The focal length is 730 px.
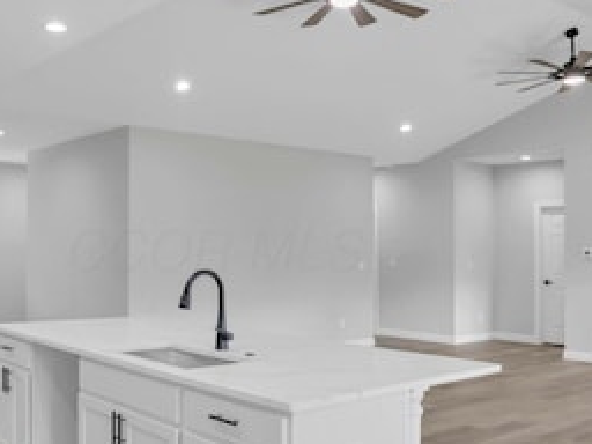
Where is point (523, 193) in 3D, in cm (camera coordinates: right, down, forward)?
(325, -40, 1101)

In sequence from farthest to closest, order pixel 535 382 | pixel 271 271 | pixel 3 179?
pixel 3 179
pixel 271 271
pixel 535 382

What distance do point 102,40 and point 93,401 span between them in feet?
11.3

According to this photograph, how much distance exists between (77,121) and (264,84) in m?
2.03

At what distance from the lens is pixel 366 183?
10.1m

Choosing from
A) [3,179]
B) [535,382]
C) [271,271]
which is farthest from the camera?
[3,179]

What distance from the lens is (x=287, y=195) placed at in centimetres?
917

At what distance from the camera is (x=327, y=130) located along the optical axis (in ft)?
28.6

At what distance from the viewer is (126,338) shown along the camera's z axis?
141 inches

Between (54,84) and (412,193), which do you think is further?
(412,193)

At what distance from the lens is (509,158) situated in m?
10.3

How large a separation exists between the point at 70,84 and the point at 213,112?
1619mm

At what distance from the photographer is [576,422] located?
19.3 feet

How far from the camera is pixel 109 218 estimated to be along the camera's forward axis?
7.79m

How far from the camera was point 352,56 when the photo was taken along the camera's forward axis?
689 centimetres

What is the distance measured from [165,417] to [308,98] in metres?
5.30

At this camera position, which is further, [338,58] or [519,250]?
[519,250]

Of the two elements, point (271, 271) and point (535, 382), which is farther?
point (271, 271)

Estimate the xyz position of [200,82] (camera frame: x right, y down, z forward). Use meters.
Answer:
(-0.91, -1.29, 6.69)

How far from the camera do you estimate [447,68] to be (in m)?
7.66

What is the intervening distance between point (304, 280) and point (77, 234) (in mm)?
2928

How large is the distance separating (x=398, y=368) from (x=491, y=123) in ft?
24.9

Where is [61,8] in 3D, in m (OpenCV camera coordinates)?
(-1.28, -1.16, 3.87)
